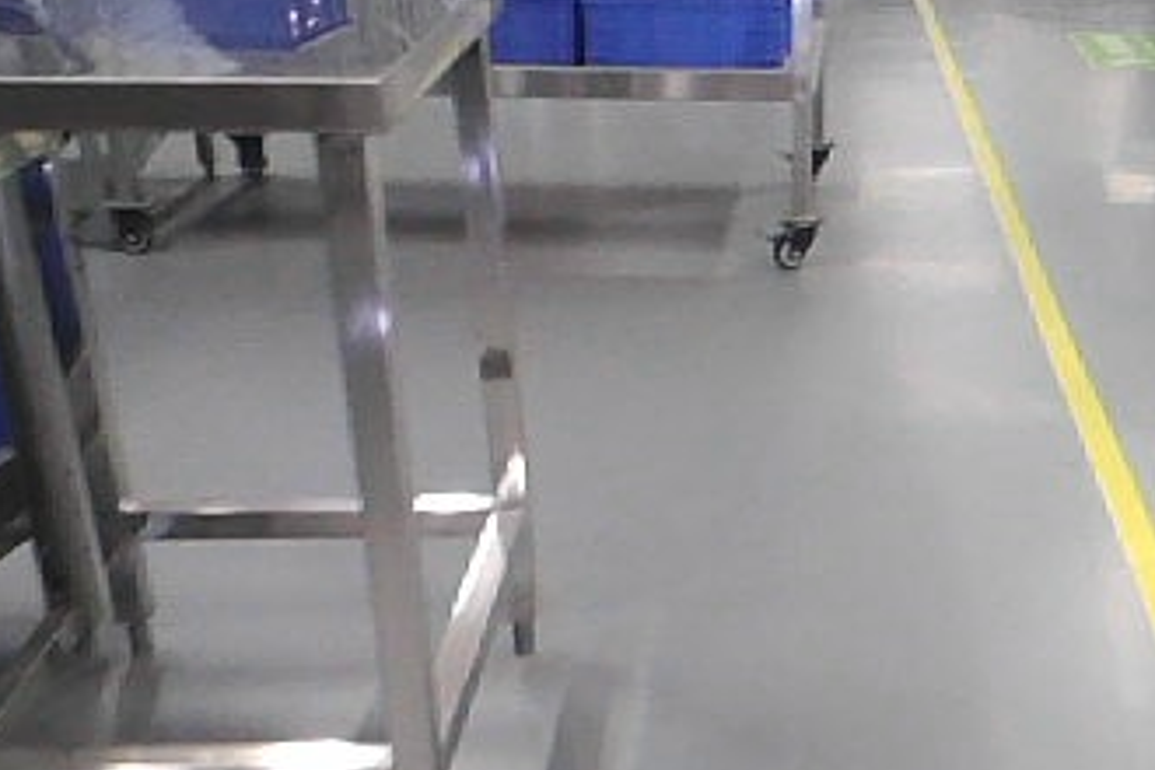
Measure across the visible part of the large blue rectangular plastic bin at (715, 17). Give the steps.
True size ~ 41.6 cm
Edges: (582, 17), (789, 17)
Apparent size = 789 - 582 = 207 px
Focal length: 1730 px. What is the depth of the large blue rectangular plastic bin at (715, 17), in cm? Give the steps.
Depth = focal length * true size / apparent size = 1730 * 41.6 / 207 = 347.7 cm
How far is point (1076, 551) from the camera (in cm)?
240.5
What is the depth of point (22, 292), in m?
1.867
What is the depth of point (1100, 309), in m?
3.400
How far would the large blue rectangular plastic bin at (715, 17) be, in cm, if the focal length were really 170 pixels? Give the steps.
Depth = focal length * true size / apparent size = 170 * 41.6 / 207 = 34.2 cm
